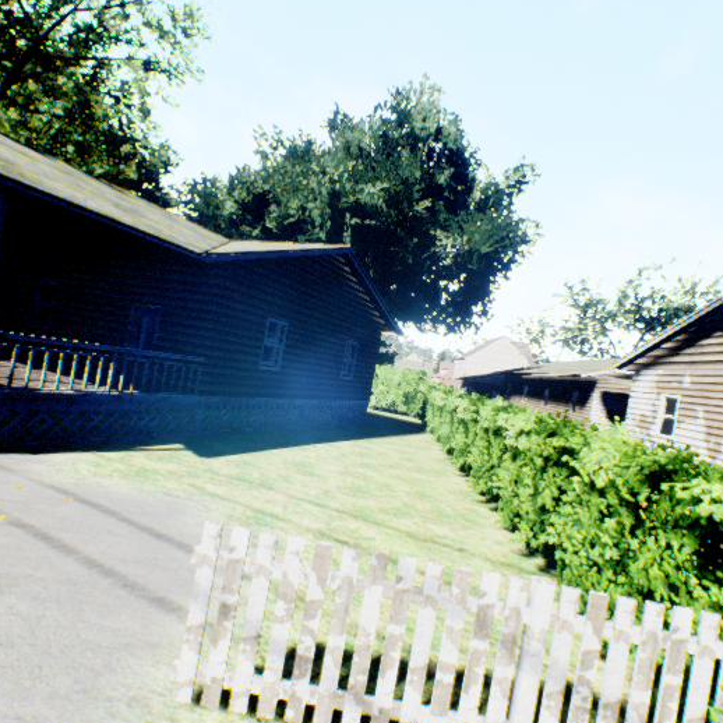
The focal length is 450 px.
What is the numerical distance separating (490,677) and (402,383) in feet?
80.0

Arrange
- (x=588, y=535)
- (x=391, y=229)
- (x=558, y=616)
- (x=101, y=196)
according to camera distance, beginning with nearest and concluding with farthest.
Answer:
(x=558, y=616) → (x=588, y=535) → (x=101, y=196) → (x=391, y=229)

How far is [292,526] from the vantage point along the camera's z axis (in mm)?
6762

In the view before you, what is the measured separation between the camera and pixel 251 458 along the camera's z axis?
34.7ft

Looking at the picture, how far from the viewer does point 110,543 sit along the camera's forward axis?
210 inches

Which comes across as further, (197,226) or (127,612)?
(197,226)

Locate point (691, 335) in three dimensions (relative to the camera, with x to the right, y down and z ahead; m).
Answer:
(11.69, -0.92, 15.43)

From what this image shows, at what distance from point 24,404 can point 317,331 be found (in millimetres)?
9247

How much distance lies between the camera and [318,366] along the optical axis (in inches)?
652

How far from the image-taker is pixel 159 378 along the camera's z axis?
12507 millimetres

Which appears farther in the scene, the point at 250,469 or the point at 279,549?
the point at 250,469

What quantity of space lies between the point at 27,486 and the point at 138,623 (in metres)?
3.97

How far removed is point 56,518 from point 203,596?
3827 millimetres

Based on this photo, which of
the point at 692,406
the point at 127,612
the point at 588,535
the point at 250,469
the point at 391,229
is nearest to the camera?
the point at 127,612

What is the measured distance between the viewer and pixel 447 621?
3.04m

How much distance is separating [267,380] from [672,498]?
37.9 ft

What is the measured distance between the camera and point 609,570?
187 inches

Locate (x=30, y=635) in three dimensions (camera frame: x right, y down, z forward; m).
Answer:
(-2.61, 2.17, 3.61)

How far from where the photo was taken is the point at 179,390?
37.1 ft

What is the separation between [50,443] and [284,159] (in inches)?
1515

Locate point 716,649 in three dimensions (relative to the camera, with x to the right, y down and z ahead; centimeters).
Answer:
(246, 199, 300)

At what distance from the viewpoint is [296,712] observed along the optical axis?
3.07 metres
